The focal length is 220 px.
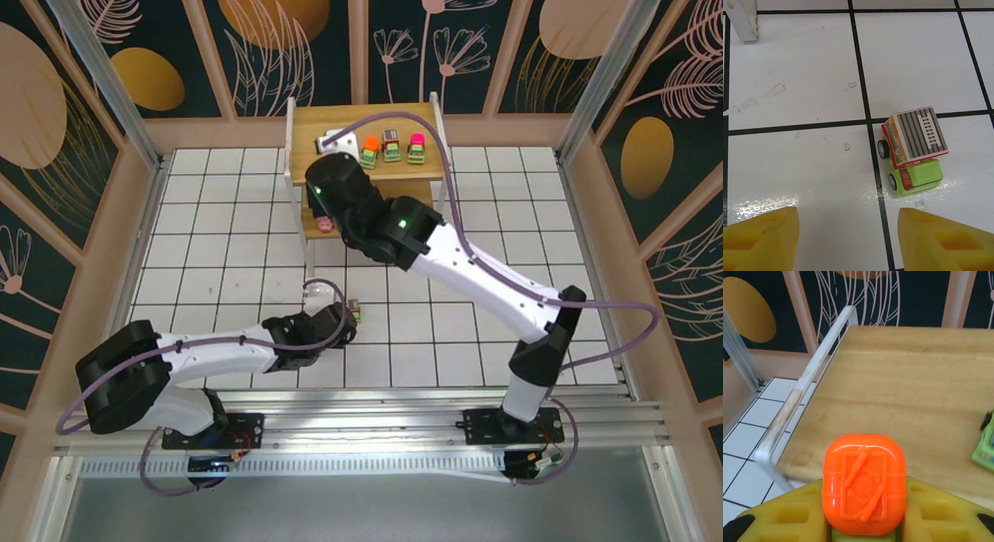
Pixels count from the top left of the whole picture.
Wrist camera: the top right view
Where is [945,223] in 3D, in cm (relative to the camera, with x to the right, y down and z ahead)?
(2.9, 3.0, 7.6)

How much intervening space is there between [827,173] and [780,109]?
57 millimetres

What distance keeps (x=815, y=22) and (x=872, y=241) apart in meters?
0.172

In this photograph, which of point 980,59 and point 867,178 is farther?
point 980,59

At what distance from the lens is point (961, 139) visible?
17.3 cm

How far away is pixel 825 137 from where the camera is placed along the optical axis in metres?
0.156

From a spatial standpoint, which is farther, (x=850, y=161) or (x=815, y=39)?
(x=815, y=39)

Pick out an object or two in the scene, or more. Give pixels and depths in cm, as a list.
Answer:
- white shelf leg (741,20): 14.4 cm

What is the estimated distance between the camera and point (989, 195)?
16.4cm

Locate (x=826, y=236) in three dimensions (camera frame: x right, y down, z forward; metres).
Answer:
(-0.020, 0.063, 0.138)

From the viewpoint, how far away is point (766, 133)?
0.492ft

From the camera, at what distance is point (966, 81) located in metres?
0.189

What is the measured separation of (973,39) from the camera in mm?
203

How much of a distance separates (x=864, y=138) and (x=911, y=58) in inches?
3.19

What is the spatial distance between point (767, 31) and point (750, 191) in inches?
4.86

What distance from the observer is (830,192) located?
0.146 meters

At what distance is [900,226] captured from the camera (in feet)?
0.299

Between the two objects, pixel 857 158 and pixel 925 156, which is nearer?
pixel 925 156
